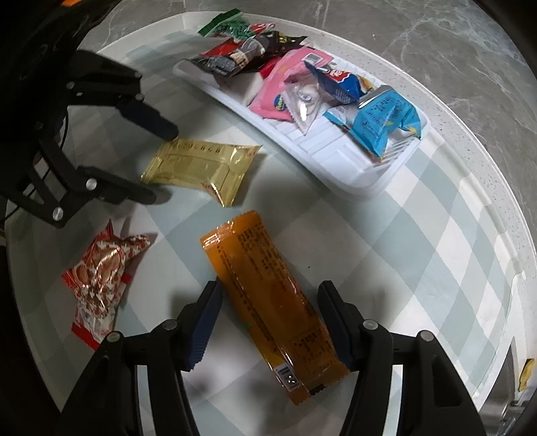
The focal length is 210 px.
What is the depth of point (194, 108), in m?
0.180
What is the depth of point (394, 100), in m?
0.125
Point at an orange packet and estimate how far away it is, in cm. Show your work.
Position in the image: (268, 302)
Edge pixels: (245, 323), (301, 290)
Span in pixels = √((301 - 245)² + (323 - 290)²) = 65 px
Physical span ≈ 3.8 cm
Depth = focal length × physical span / span in pixels = 210 × 3.8 / 65 = 12.3 cm
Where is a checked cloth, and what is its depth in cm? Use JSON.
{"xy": [385, 252], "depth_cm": 13.9}
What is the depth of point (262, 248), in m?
0.126
